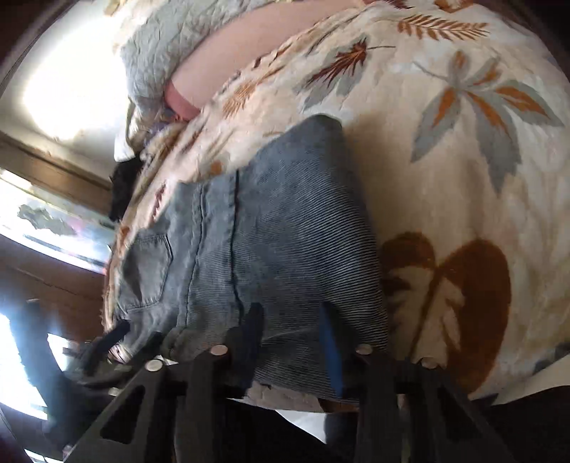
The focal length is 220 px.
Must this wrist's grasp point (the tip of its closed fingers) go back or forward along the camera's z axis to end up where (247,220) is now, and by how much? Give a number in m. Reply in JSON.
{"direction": "forward", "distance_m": 0.026}

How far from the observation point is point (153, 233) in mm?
285

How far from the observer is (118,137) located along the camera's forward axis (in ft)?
2.056

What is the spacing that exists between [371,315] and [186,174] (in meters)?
0.382

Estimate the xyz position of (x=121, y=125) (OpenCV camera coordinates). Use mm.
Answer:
(-704, -529, 597)

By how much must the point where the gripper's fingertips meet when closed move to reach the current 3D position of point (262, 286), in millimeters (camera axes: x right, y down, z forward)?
(-17, -15, 4)

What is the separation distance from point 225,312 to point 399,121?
187 mm

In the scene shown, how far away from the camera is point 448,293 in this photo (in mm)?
82

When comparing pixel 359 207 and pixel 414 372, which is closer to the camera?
pixel 414 372

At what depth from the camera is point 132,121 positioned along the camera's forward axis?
568 millimetres

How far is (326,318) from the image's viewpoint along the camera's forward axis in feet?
0.315

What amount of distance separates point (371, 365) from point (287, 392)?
9.8cm

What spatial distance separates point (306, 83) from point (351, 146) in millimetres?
154

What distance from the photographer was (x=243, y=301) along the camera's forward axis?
0.457 feet

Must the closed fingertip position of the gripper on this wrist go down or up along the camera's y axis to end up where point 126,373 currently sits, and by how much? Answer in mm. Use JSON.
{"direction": "down", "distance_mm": 49}

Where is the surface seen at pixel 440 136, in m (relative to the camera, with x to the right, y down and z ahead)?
(0.095, -0.072, 0.098)

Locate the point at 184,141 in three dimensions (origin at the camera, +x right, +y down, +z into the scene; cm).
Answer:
(-27.9, -29.2, 48.2)

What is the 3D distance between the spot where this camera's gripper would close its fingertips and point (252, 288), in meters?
0.029

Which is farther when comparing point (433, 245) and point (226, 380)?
point (433, 245)

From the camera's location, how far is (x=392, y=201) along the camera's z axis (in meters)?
0.113

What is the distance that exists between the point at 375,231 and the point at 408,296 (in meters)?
0.041

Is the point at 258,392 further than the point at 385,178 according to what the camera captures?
Yes

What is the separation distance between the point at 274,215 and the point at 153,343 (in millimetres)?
136

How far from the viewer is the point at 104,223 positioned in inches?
37.98

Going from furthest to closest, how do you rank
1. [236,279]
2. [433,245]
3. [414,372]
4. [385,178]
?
[236,279]
[385,178]
[433,245]
[414,372]

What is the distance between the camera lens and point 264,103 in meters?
0.260

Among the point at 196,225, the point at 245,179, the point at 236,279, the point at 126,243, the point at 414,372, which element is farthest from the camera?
the point at 126,243
